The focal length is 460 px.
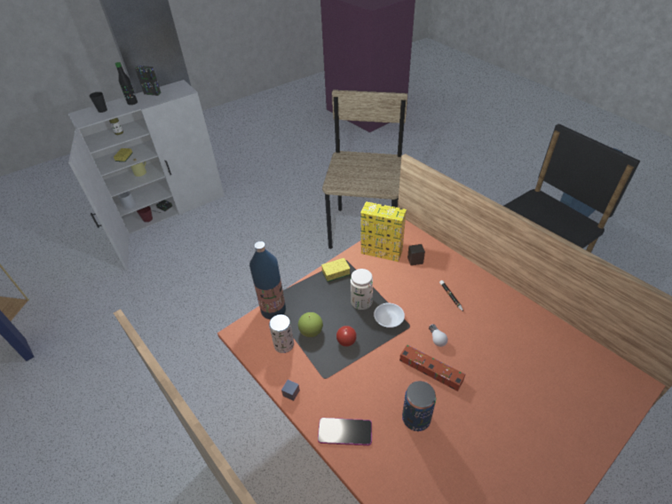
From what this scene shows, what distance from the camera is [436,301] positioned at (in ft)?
5.225

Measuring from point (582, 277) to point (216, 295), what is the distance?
6.340 ft

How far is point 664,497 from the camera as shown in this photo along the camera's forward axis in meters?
1.798

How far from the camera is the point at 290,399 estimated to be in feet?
4.423

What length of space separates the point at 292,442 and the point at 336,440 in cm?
85.9

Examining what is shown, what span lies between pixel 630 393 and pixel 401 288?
2.483ft

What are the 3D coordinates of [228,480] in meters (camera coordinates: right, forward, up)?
(-0.213, 0.905, -0.454)

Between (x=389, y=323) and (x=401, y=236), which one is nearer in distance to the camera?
(x=389, y=323)

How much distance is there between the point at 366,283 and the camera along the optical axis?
1.482m

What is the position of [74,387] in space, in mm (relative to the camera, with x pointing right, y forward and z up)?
(-1285, 2258, -666)

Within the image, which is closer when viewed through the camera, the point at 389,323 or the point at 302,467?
the point at 389,323

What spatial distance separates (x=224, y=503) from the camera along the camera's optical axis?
1851 mm

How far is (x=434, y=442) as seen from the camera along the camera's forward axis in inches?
48.88

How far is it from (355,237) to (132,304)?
1.386 m

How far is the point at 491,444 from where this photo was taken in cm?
123.2

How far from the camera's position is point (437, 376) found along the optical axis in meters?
1.359

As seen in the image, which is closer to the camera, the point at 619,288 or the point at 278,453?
the point at 619,288

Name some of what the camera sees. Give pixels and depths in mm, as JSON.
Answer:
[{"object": "box", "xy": [432, 367], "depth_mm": 1365}, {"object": "phone", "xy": [344, 431], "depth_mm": 1265}, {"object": "cube", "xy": [290, 389], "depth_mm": 1330}]
